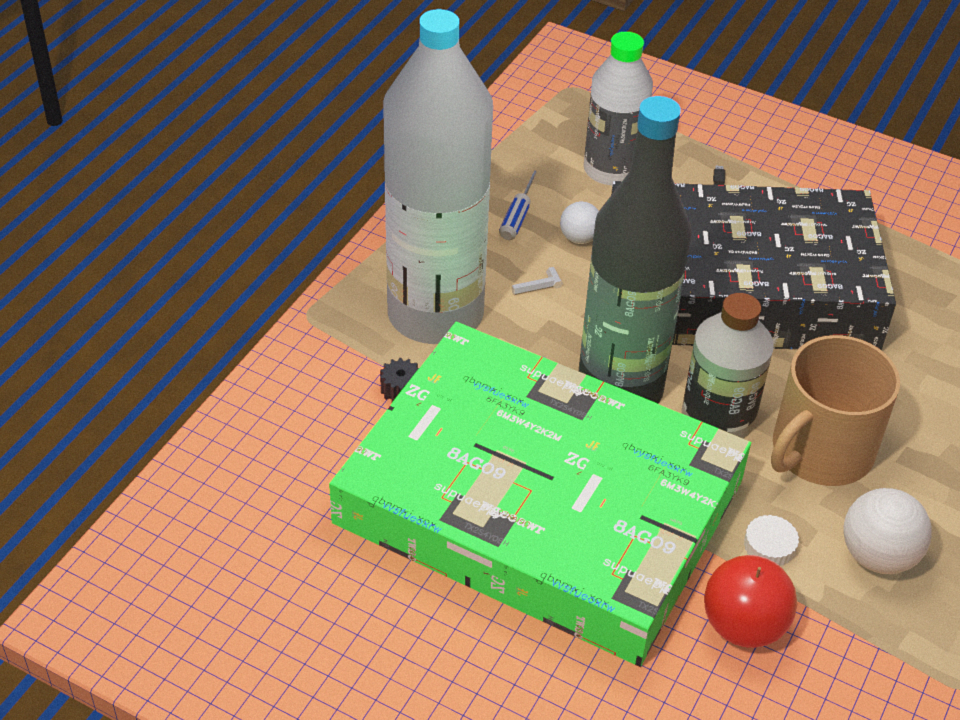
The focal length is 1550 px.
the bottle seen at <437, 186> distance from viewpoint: 124 cm
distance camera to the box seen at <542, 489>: 120 cm
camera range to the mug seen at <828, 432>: 124 cm
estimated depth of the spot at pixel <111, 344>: 242 cm
